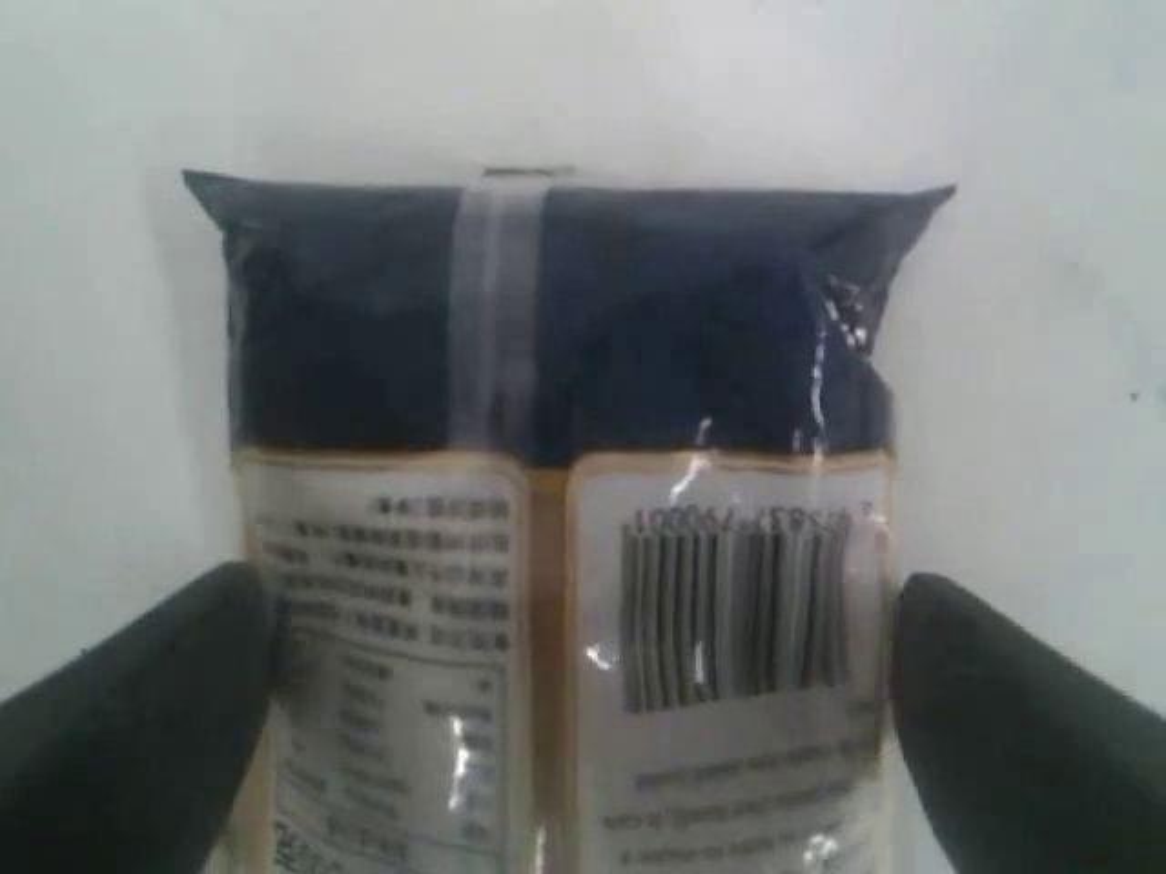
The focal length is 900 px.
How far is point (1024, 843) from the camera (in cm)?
7.7
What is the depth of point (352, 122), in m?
0.128
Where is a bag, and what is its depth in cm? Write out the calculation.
Pixel: (565, 432)
Endpoints: (248, 523), (888, 526)
Size in the image = √((888 − 248)² + (526 − 523)²) = 640 px
True size ≈ 7.9 cm
Distance from the camera = focal length × true size ÷ size in the image = 900 × 7.9 ÷ 640 = 11.1 cm
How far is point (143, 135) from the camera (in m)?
0.129
